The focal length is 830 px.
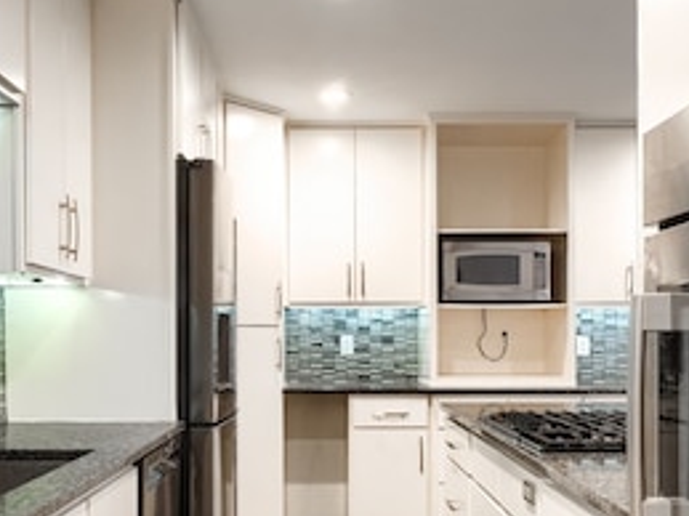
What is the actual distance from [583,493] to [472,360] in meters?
3.78

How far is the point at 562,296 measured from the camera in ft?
16.2

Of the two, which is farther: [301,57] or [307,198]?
[307,198]

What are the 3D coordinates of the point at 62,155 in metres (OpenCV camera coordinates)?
(-0.88, -0.31, 2.65)

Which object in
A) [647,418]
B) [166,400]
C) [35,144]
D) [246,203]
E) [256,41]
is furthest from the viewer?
[246,203]

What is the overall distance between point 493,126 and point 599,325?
4.59ft

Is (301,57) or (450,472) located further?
(301,57)

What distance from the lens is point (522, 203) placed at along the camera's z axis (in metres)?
5.41

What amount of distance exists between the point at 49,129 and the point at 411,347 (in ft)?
10.4

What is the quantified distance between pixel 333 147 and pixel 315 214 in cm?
41

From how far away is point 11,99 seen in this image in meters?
2.28

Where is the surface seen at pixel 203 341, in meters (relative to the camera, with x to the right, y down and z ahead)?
(-0.51, 0.31, 2.97)

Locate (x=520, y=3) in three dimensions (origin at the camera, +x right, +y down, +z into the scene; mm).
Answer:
(681, -967, 3401)

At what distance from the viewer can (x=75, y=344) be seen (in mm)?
2925

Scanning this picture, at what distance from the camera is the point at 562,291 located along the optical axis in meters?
4.94

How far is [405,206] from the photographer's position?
197 inches

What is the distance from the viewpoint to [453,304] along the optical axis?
485 cm

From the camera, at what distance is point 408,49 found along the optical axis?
152 inches

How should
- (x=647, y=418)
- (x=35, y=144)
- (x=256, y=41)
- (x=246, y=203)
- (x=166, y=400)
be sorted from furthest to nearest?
(x=246, y=203) > (x=256, y=41) > (x=166, y=400) > (x=35, y=144) > (x=647, y=418)

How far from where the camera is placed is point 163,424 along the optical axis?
9.17 feet

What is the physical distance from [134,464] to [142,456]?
6 centimetres

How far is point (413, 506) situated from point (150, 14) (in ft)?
9.49
